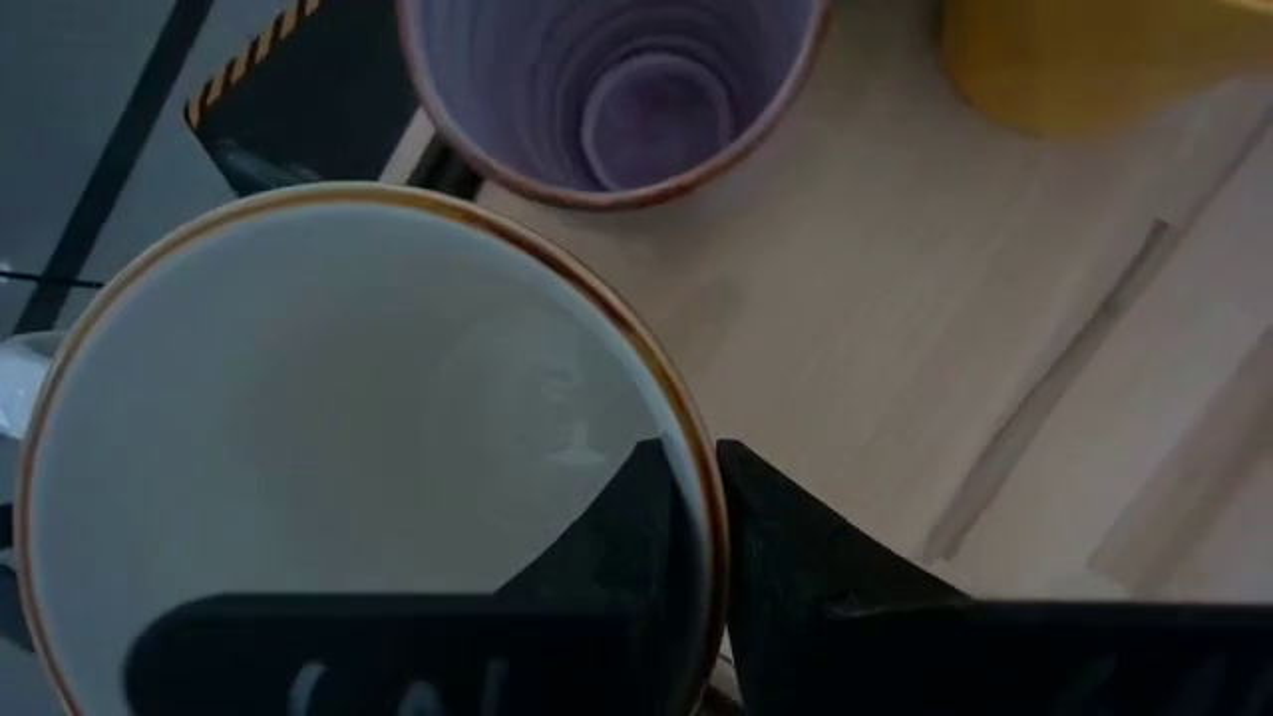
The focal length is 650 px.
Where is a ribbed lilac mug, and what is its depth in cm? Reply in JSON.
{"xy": [605, 90], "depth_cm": 21.6}
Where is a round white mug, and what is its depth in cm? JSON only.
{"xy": [341, 478], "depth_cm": 12.2}
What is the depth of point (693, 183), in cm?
12.4
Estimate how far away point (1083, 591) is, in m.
0.253
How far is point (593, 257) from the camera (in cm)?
22.8
